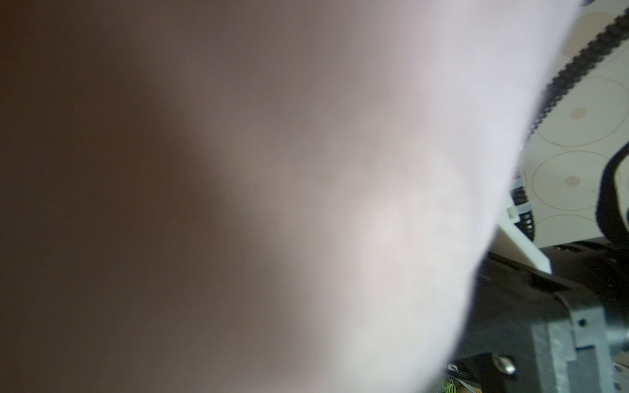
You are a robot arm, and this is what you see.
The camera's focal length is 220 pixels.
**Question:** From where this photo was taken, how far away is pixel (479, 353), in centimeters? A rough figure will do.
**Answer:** 9 cm

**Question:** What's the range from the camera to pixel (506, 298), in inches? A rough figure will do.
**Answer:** 4 in

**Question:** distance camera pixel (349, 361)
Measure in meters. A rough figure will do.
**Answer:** 0.10 m

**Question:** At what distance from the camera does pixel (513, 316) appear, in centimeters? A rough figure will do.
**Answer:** 9 cm

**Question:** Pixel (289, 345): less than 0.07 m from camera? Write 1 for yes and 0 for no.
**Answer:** 0

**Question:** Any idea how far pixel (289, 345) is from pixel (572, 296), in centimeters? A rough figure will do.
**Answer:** 12 cm

